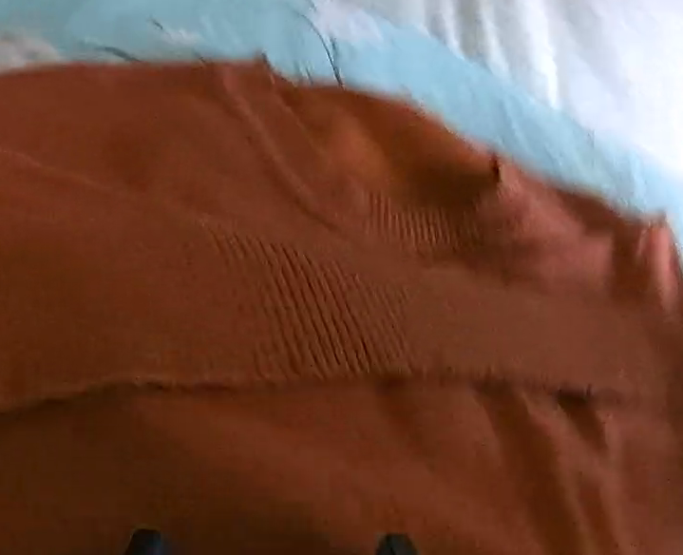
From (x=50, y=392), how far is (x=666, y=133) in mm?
595

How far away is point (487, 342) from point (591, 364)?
2.03 inches

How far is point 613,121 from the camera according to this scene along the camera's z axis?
0.50 metres

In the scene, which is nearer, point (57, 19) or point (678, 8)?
point (57, 19)

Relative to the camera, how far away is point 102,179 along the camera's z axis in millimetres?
175

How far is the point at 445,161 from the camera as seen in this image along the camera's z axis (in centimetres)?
25.2

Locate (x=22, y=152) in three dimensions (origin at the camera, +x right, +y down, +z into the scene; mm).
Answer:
(-99, -44, 166)

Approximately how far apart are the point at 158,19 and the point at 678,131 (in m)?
0.51

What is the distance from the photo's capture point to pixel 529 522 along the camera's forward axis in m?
0.15

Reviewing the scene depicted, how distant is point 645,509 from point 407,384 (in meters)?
0.10

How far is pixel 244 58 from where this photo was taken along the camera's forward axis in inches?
9.90

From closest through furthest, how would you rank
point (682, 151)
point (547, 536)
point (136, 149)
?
point (547, 536) → point (136, 149) → point (682, 151)

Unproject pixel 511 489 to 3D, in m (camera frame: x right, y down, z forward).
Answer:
(0.050, 0.058, 0.155)

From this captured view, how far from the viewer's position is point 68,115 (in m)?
0.19

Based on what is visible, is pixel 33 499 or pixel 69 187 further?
pixel 69 187

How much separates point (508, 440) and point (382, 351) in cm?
4.8

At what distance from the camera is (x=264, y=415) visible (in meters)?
0.14

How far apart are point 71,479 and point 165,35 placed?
8.71 inches

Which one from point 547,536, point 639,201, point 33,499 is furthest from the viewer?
point 639,201

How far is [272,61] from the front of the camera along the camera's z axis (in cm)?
28.7

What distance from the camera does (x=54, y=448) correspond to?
0.11 meters

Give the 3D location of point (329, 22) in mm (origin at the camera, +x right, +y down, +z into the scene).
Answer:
(-4, -160, 344)

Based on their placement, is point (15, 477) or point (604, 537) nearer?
point (15, 477)
